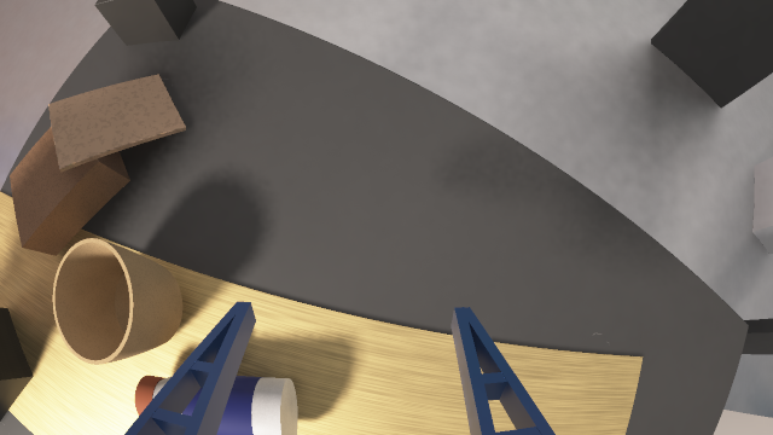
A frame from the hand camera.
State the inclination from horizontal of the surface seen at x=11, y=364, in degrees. 90°.
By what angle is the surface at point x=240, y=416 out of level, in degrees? 13°.
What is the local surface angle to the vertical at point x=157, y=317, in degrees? 4°.
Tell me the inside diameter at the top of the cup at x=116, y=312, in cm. 6.3 cm.
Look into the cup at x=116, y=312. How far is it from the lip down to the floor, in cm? 5.5 cm.
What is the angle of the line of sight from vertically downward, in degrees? 14°.
